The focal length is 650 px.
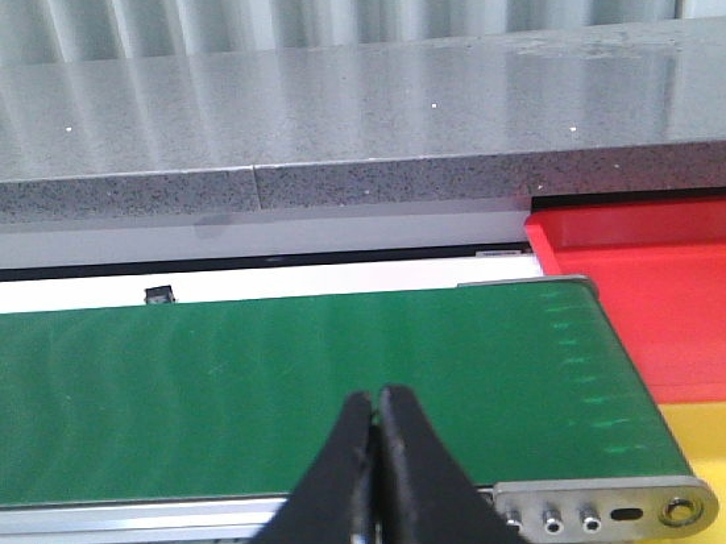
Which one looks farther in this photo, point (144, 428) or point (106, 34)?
point (106, 34)

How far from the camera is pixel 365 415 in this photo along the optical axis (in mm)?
101

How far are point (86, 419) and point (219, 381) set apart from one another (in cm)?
6.0

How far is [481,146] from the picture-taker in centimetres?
51.5

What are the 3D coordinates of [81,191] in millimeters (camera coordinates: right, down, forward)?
(-231, -66, 539)

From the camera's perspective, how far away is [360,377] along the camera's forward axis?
310mm

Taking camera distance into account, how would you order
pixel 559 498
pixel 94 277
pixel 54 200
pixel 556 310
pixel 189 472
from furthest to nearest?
pixel 94 277
pixel 54 200
pixel 556 310
pixel 189 472
pixel 559 498

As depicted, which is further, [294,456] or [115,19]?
[115,19]

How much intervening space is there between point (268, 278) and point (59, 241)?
19.0 cm

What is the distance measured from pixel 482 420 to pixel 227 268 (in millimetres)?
357

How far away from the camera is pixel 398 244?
1.870ft

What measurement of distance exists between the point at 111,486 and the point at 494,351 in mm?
180

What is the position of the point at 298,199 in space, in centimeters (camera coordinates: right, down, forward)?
(-5.3, -5.9, 53.1)

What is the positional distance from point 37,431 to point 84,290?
11.28 inches

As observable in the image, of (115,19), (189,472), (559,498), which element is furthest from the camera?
(115,19)

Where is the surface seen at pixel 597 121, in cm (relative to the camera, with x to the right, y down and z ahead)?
(19.8, -12.7, 54.5)

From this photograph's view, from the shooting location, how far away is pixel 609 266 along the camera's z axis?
0.517 m

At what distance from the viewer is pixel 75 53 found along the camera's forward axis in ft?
3.244

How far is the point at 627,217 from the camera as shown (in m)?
0.528

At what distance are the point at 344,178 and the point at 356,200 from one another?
0.069 feet

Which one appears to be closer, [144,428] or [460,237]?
[144,428]

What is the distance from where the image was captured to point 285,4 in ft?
3.095

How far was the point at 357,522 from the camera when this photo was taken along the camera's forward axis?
0.074 meters
